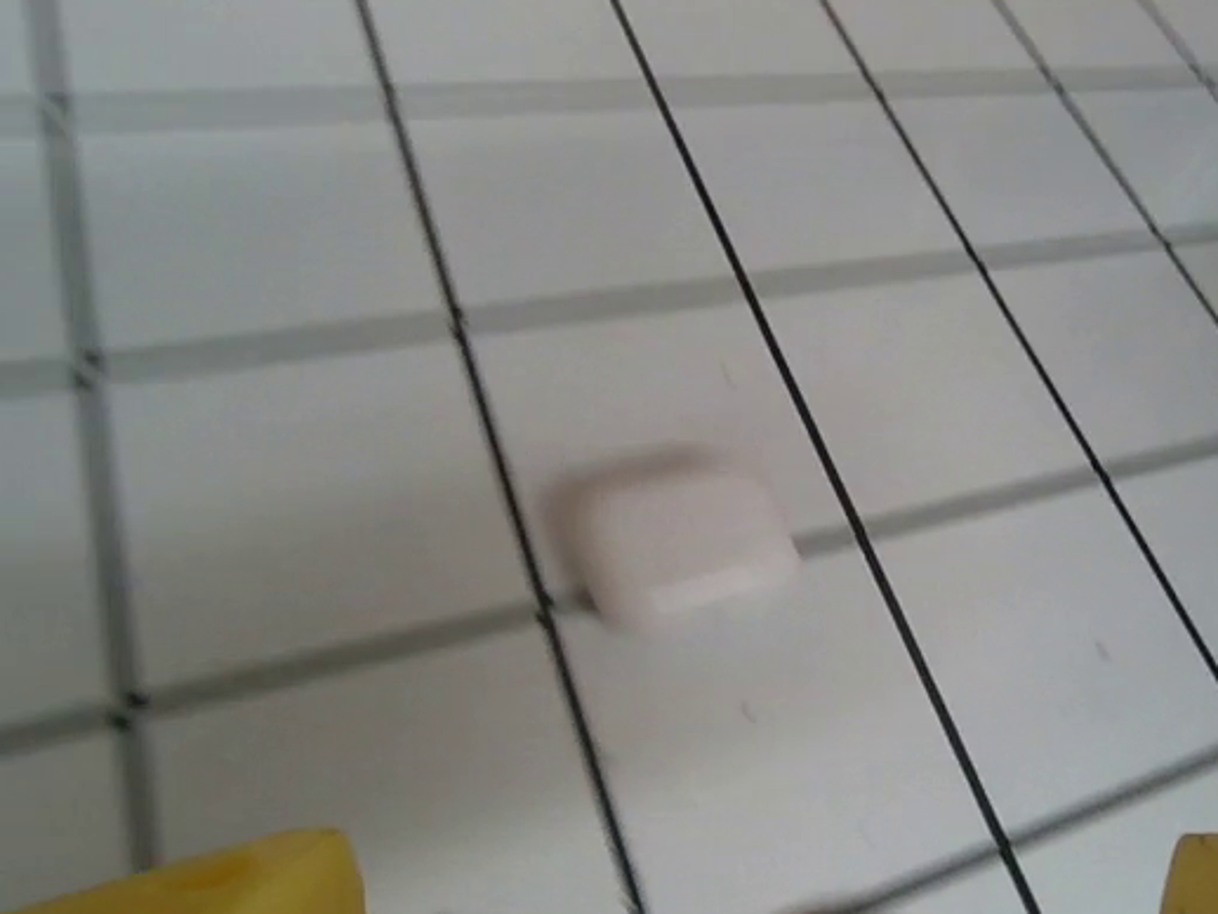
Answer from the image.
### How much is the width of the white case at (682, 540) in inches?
~2.4 inches

